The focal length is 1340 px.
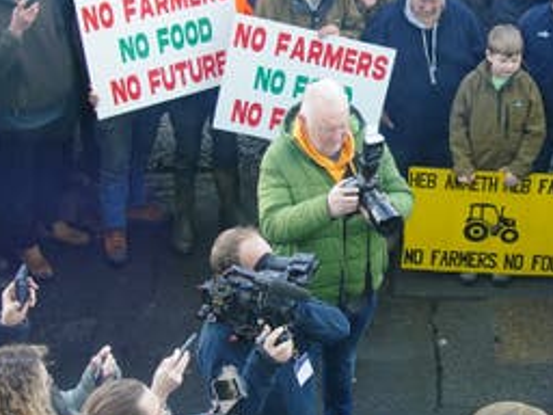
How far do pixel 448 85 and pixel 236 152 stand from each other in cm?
134

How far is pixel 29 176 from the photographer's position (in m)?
7.59

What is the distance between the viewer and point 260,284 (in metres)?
4.76

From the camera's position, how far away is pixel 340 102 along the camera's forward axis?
18.7 feet

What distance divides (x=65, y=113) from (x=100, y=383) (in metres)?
2.70

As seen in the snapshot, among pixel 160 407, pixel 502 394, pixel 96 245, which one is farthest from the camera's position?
pixel 96 245

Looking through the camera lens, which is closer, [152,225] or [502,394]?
[502,394]

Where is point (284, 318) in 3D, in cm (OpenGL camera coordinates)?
(3, -39, -478)

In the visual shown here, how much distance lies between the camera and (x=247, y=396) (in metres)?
4.80

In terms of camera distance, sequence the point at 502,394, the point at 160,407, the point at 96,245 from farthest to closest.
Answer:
the point at 96,245, the point at 502,394, the point at 160,407

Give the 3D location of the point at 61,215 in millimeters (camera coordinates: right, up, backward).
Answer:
(-1258, -41, -8083)

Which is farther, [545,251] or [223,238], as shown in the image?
[545,251]

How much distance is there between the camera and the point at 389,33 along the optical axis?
734cm

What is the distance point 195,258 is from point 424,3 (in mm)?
2054

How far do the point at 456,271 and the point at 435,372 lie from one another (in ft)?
2.80

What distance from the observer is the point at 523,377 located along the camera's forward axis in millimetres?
6920

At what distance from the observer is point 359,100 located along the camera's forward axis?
24.0 feet

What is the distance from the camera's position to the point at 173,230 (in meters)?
8.04

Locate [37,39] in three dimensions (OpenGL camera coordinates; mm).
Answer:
(-1261, 892, -7249)

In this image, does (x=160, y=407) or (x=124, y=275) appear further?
(x=124, y=275)

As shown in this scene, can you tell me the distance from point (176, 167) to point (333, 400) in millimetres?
2128

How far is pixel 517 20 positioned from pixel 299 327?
3103mm

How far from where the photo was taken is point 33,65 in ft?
23.8
